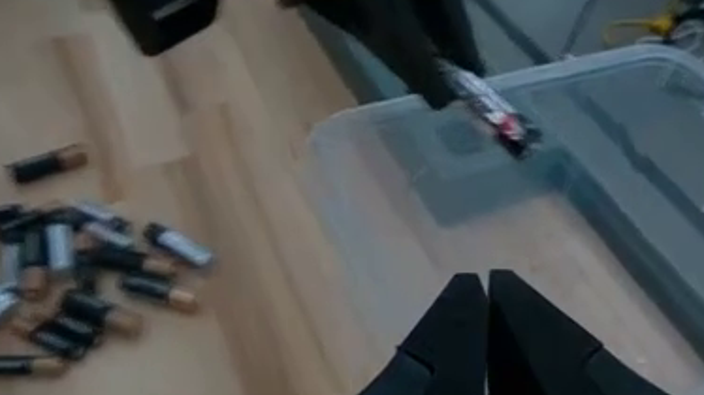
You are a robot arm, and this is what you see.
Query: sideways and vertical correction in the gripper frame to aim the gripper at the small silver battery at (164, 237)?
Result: left 17.0 cm and down 10.9 cm
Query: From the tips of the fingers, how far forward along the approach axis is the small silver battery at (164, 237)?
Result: 25.9 cm
